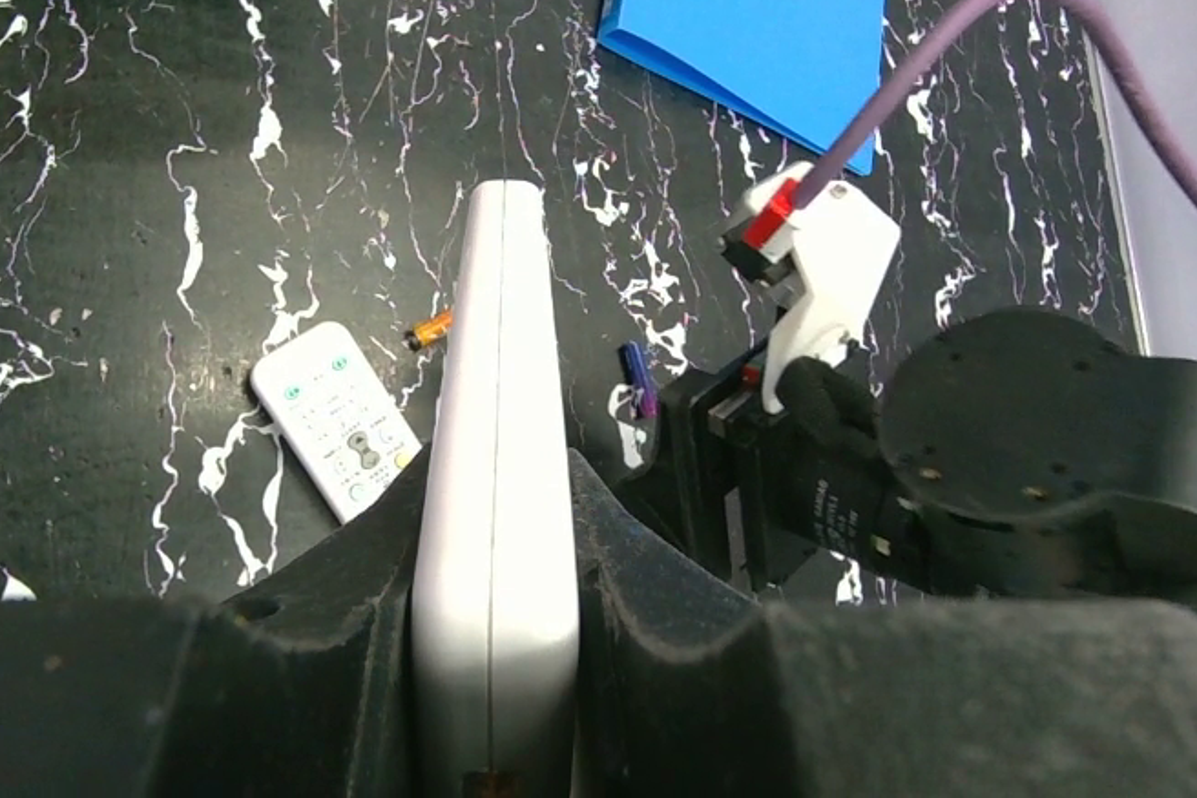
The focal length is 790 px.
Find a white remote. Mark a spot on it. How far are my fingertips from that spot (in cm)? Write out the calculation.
Where the fingertips would meet: pixel (502, 461), depth ≈ 14.9 cm
White remote: pixel (316, 386), depth ≈ 35.3 cm
Ahead = object depth − fingertip depth = 35.3 − 14.9 = 20.4 cm
Right of the fingertips ≈ -8.6 cm
Down from the fingertips ≈ -0.9 cm
Distance = √(ahead² + right² + down²) = √(20.4² + (-8.6)² + (-0.9)²) = 22.2 cm
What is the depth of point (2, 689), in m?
0.032
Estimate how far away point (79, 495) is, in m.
0.326
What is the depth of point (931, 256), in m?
0.575
